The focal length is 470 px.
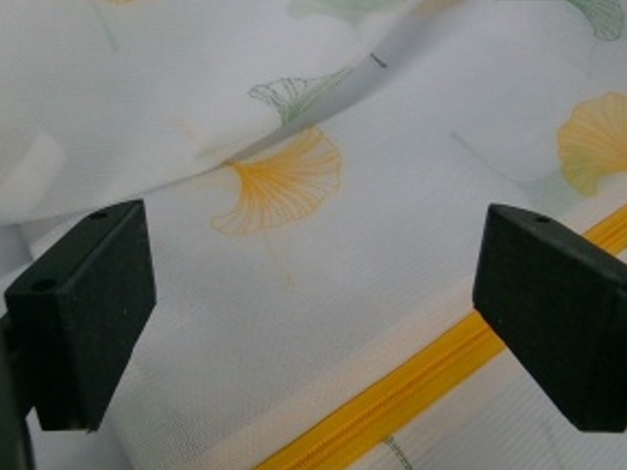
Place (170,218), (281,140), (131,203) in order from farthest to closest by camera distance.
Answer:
(281,140) > (170,218) > (131,203)

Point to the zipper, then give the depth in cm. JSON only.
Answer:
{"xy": [429, 364], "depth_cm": 12.6}

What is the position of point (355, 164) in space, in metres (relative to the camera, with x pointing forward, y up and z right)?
(0.158, 0.023, 0.014)

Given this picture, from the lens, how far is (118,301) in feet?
0.265

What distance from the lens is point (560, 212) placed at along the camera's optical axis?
15.8 centimetres

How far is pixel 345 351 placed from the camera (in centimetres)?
12.4

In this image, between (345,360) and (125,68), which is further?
(125,68)

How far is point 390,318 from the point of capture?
131 millimetres

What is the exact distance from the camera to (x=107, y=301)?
7.7 cm

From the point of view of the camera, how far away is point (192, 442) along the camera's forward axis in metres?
0.108

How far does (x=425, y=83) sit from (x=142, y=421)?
0.491 feet

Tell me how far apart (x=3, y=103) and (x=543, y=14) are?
0.717 ft

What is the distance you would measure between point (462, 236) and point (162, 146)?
0.100 metres

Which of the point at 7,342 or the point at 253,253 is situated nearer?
the point at 7,342

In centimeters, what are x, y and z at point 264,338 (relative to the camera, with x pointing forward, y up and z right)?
(12.4, -2.7, -1.3)

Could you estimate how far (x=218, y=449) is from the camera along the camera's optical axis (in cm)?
10.8

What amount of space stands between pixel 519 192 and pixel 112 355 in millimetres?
135

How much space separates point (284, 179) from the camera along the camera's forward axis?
0.498ft
